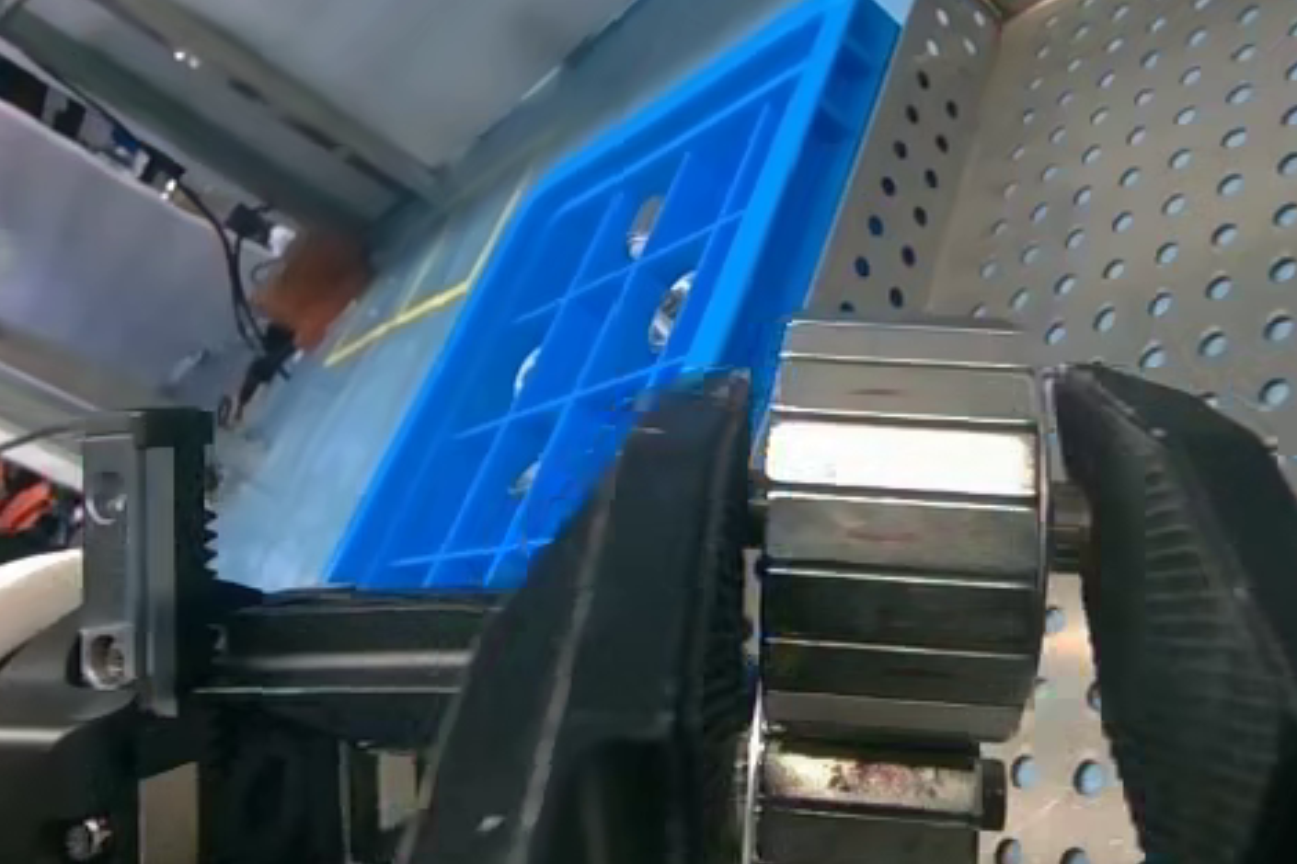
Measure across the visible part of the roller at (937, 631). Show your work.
Actual size ≈ 2.2 cm
Endpoints: (763, 628), (1042, 633)
Size in the image = √((1042 − 763)² + (633 − 628)²) = 279 px
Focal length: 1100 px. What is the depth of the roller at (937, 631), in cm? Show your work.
Distance from the camera = focal length × actual size / size in the image = 1100 × 2.2 / 279 = 8.7 cm
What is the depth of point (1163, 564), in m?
0.074
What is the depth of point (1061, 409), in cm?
9.9
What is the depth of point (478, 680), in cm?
6.4
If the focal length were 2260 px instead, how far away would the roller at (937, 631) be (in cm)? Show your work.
Distance from the camera = focal length × actual size / size in the image = 2260 × 2.2 / 279 = 17.8 cm
